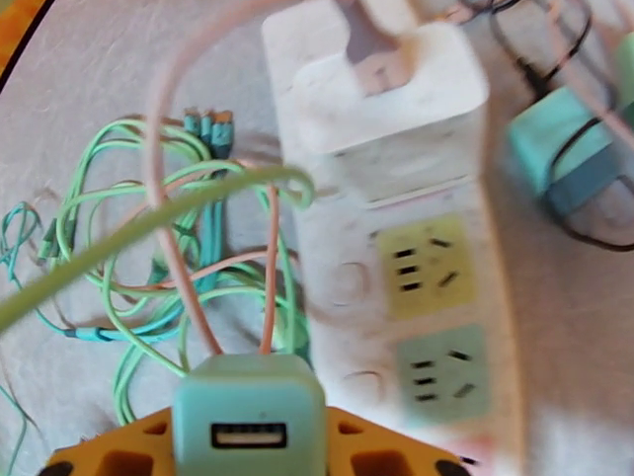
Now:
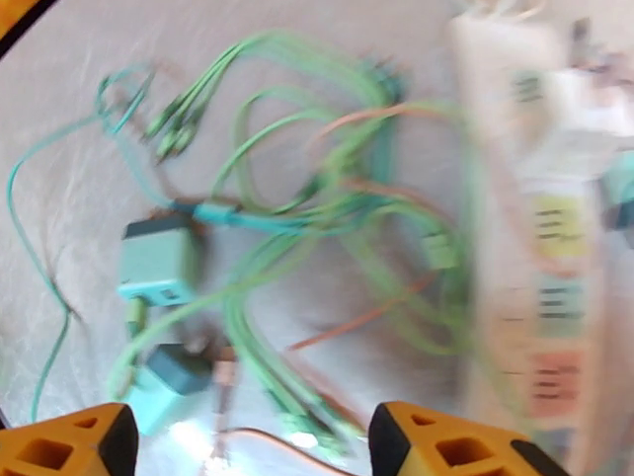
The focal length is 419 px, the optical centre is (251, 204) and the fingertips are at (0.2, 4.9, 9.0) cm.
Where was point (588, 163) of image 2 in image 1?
[445, 164]
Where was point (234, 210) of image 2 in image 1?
[98, 330]
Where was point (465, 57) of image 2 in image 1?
[270, 74]
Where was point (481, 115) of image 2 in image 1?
[286, 149]
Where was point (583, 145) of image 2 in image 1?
[397, 154]
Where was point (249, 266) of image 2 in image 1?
[122, 370]
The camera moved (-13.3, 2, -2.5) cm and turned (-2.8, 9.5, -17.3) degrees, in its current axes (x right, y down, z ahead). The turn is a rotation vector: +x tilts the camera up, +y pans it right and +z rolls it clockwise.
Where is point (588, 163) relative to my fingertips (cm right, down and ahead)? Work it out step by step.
Same point in image 1: (445, 164)
Lens distortion: too large to triangulate
Depth: about 15.5 cm
Right of the camera: about 17.2 cm
Down from the camera: about -2.1 cm
Offset = (right, down, depth) - fingertips = (17.2, -2.1, 15.5) - (0.2, 4.9, 9.0) = (17.0, -7.0, 6.5) cm
Between the fingers? no
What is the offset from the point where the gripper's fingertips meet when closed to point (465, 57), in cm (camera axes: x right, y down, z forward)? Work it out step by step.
Same point in image 1: (270, 74)
Lens distortion: too large to triangulate
Depth: about 21.3 cm
Right of the camera: about 12.9 cm
Down from the camera: about -8.8 cm
Offset = (right, down, depth) - fingertips = (12.9, -8.8, 21.3) - (0.2, 4.9, 9.0) = (12.7, -13.7, 12.3) cm
Between the fingers? no
